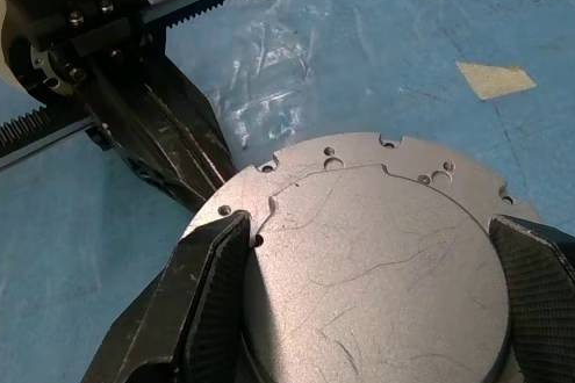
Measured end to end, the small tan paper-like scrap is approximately 29 millimeters.
